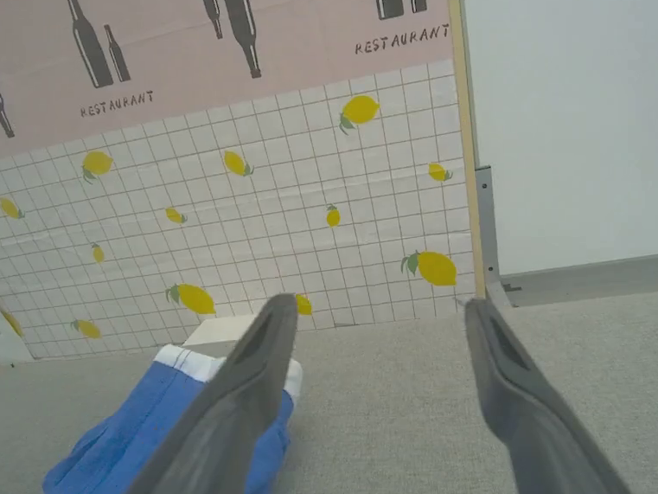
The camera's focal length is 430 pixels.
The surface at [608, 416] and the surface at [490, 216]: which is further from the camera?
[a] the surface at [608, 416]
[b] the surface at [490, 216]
b
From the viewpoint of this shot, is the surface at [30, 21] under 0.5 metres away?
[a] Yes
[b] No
b
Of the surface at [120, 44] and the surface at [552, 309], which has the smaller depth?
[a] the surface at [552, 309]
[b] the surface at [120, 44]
a
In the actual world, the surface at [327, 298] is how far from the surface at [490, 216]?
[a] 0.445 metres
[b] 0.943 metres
a
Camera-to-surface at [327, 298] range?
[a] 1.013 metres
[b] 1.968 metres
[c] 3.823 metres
a
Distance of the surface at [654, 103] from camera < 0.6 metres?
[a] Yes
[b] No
b
